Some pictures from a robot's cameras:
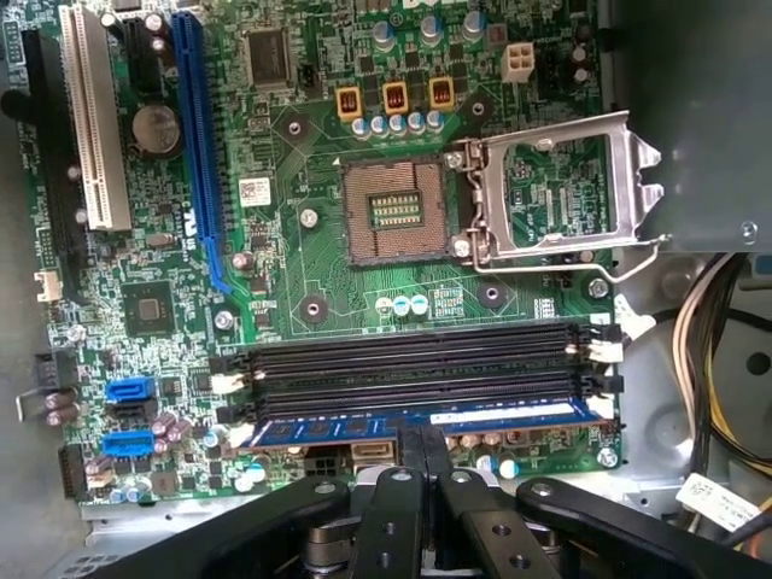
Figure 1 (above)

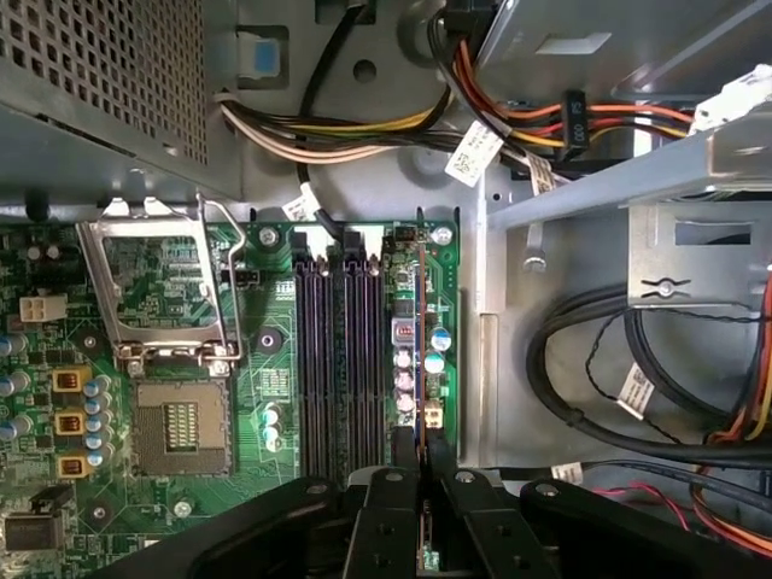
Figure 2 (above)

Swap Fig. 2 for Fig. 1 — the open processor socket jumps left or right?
Right.
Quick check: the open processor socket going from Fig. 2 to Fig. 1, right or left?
Right.
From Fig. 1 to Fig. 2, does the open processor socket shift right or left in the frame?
Left.
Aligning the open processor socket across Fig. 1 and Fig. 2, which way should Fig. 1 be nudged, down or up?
Down.
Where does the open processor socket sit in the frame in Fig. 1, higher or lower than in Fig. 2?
Higher.
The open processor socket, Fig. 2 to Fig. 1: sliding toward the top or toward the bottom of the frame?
Toward the top.
